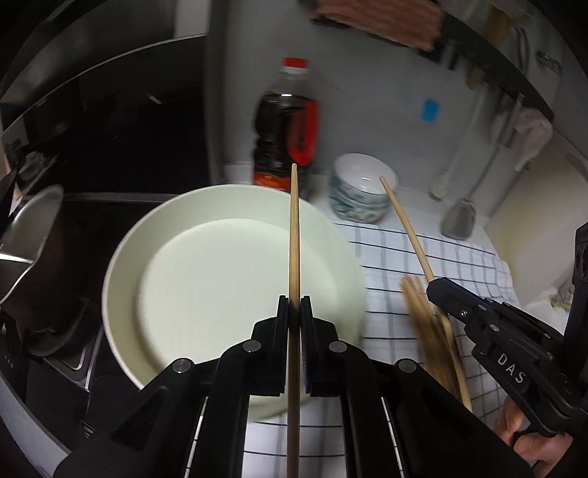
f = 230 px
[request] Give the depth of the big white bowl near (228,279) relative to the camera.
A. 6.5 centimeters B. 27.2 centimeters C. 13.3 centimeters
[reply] B.
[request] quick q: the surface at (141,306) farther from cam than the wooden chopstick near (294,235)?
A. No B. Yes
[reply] B.
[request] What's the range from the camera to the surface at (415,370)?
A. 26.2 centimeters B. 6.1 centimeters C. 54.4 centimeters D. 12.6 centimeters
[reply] B.
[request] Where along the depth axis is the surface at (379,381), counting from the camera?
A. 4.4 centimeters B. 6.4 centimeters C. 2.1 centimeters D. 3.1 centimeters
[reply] B.
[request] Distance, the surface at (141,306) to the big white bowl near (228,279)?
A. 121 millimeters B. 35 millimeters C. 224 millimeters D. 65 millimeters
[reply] A.
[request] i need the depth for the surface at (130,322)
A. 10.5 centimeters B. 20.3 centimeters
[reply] B.
